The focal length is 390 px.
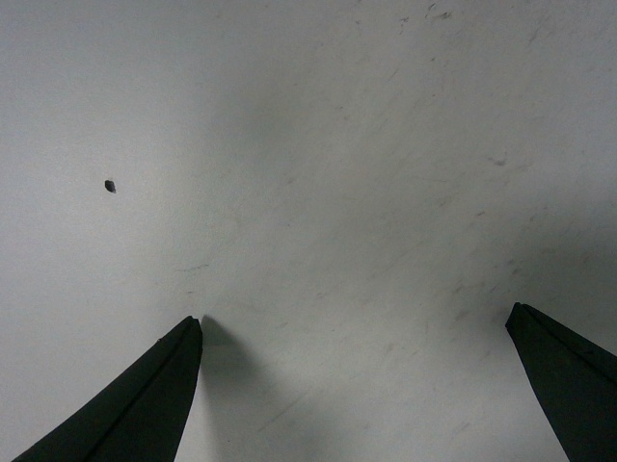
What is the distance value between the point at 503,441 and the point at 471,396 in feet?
0.048

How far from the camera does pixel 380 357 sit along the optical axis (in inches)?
3.97

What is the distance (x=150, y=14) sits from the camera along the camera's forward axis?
0.091 m

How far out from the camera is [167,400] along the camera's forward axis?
79mm

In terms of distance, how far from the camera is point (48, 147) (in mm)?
96

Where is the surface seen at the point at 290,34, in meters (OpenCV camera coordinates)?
(-0.004, -0.048, 0.092)

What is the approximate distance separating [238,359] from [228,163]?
0.050 metres

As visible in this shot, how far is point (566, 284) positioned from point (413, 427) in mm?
55

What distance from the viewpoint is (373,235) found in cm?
9.7

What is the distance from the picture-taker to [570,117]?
0.097 meters

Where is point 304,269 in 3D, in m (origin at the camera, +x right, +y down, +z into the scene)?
(-0.001, 0.009, 0.098)

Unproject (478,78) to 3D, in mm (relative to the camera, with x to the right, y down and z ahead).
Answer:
(43, -40, 96)

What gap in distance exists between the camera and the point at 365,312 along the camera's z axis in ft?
0.326

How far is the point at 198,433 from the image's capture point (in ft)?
0.330

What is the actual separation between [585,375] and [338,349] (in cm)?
5.3

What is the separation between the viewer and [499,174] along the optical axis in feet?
0.319

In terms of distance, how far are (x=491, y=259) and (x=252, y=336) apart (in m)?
0.065

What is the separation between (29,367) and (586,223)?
0.151 metres
